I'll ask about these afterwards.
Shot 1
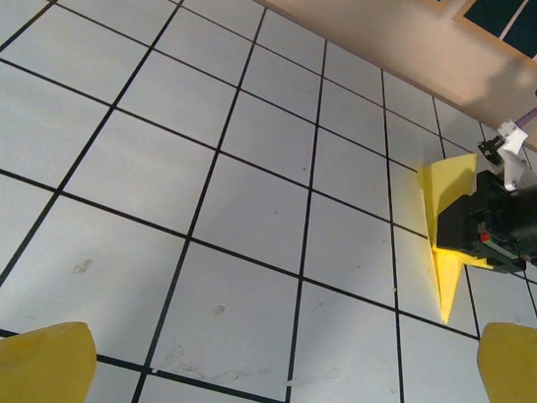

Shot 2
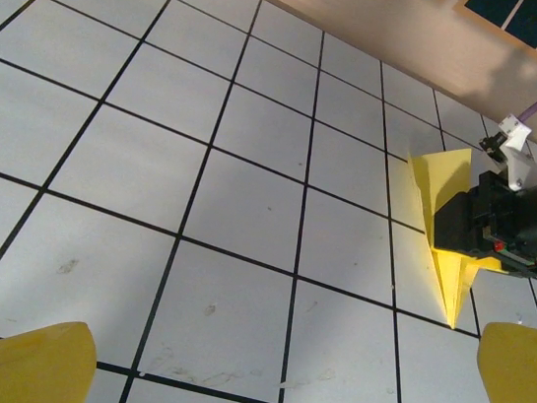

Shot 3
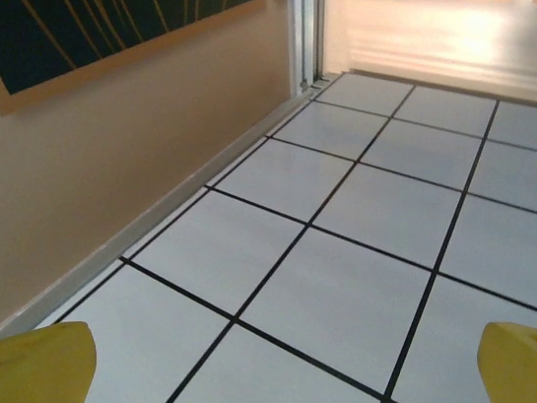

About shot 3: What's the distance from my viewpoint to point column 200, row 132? ~42.9 cm
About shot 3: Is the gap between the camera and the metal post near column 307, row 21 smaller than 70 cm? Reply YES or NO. YES
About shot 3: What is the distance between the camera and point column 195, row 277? ~27.6 cm
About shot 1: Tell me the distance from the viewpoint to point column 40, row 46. ~35.1 cm
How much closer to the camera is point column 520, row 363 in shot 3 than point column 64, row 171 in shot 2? 21.1 cm
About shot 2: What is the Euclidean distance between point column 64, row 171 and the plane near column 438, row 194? ~36.3 cm
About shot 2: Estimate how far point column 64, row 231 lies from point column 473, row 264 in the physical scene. ~35.7 cm
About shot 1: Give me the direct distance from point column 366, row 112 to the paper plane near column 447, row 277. ~23.8 cm
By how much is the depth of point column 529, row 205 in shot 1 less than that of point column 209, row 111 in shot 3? 12.6 cm
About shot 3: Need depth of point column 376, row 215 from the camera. ~31.3 cm
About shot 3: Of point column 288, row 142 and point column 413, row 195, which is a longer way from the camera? point column 288, row 142
